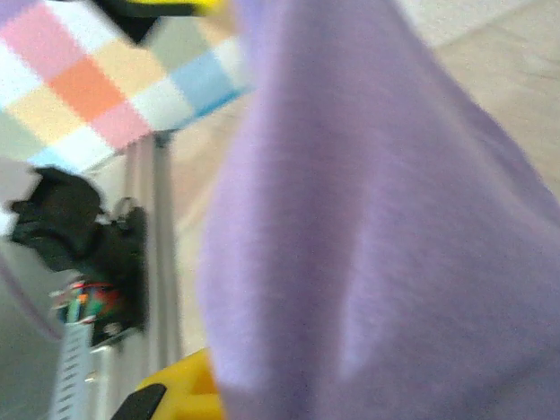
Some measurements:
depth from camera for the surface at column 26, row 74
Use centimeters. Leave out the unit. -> 54.7
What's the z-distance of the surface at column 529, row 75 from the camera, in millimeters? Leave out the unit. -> 373
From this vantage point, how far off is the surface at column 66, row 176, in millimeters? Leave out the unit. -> 362
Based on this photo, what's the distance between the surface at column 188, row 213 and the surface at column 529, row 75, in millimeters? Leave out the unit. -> 419
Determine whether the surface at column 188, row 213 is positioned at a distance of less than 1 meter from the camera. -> yes
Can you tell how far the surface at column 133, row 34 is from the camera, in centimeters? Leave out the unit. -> 14.9
